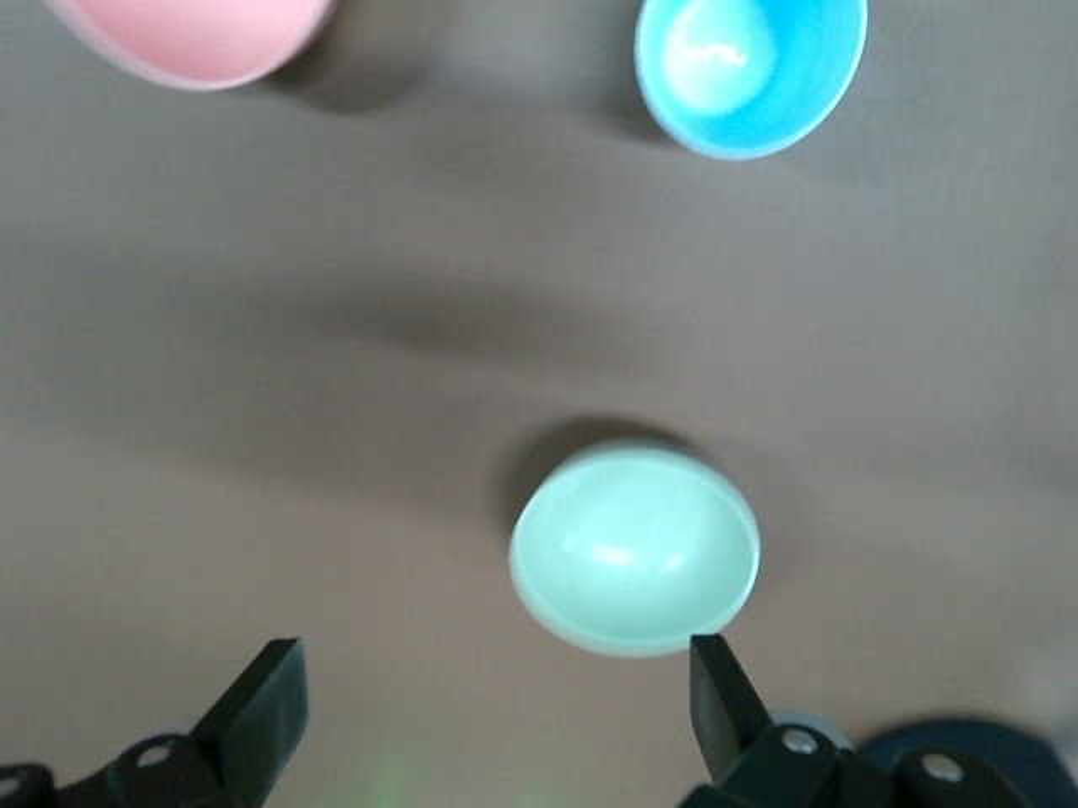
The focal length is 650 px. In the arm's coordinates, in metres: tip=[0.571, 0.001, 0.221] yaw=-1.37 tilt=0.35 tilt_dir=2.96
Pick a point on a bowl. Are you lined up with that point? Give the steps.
Bowl: pixel (632, 551)
Spot straight below the gripper: (570, 347)
Error right in the image ≈ 0.040 m
Error up in the image ≈ -0.128 m
Image right, in the arm's axes = (cos(yaw), sin(yaw)) = (cos(-1.37), sin(-1.37)) = (0.199, -0.980)
Image up, in the arm's axes = (-sin(yaw), cos(yaw)) = (0.980, 0.199)
Move = error right × image right + error up × image up = 0.040 × (0.199, -0.980) + (-0.128) × (0.980, 0.199) = (-0.117, -0.065) m
Target = tip + move = (0.571, 0.001) + (-0.117, -0.065) = (0.454, -0.064) m
Length of the move = √((-0.117)² + (-0.065)²) = 0.134 m
Lined up (within 0.02 m)? 0.134 ≥ 0.02, so no
